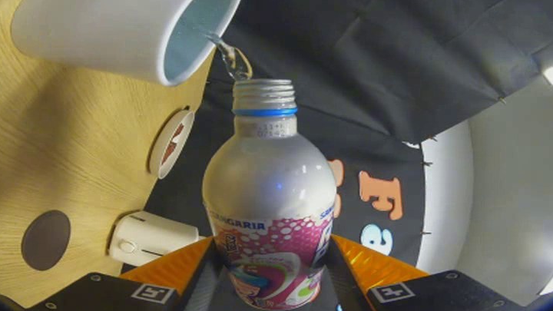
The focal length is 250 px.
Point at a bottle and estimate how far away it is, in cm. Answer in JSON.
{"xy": [269, 180], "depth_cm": 9.7}
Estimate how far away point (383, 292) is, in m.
0.071
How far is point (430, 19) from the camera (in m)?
0.573
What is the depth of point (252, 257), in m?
0.108
